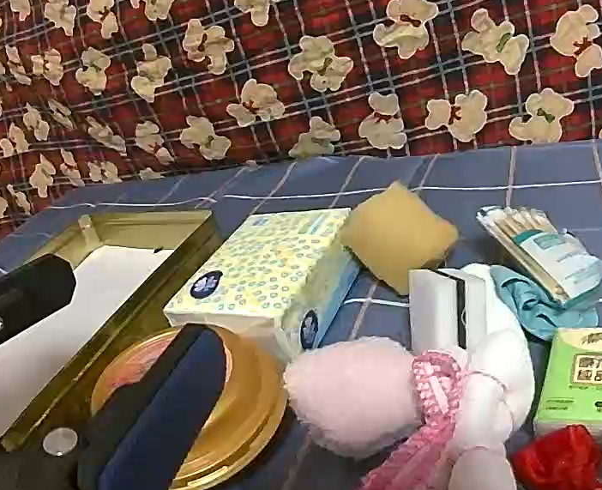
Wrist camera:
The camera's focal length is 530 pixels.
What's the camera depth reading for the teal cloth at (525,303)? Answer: Around 27.4cm
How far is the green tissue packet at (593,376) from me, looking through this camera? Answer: Around 21.5cm
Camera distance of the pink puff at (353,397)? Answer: Around 25.1cm
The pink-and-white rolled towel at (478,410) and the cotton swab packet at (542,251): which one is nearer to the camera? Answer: The pink-and-white rolled towel
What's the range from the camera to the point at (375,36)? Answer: Around 53.6cm
